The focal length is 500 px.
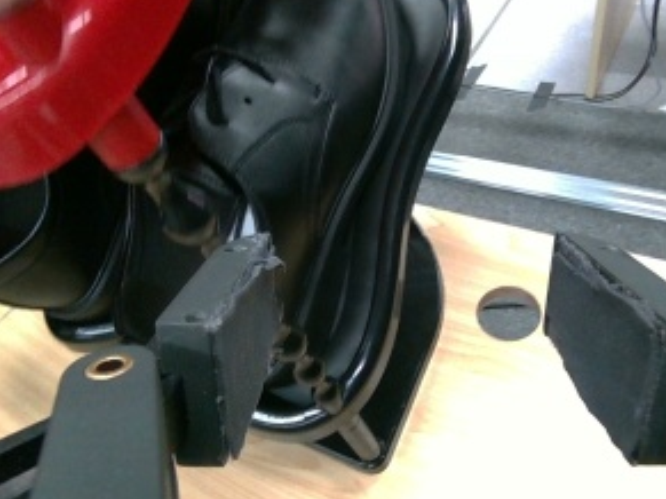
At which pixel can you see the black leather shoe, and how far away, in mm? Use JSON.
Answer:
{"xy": [300, 115], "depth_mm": 243}

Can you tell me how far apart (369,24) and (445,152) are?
48.71 inches

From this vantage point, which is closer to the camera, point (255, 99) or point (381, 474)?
point (255, 99)

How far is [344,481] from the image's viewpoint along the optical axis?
0.345 m

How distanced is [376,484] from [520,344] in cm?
14.5

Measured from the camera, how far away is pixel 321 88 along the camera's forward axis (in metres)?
0.252

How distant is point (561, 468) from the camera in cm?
31.0

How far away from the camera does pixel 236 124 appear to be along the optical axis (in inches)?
9.02

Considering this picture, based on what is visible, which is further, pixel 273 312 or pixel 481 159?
pixel 481 159

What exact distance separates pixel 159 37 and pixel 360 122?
0.535 feet

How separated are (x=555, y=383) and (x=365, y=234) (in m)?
0.183

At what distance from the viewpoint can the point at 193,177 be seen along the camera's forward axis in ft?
0.751

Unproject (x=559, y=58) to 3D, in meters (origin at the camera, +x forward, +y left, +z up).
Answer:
(1.589, -0.755, 0.638)

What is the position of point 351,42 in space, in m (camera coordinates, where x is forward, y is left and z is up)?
(0.266, -0.010, 0.112)

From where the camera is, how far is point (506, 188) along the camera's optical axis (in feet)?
4.284

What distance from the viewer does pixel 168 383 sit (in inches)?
2.77

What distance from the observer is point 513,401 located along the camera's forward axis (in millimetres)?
344

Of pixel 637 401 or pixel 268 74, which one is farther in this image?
pixel 268 74
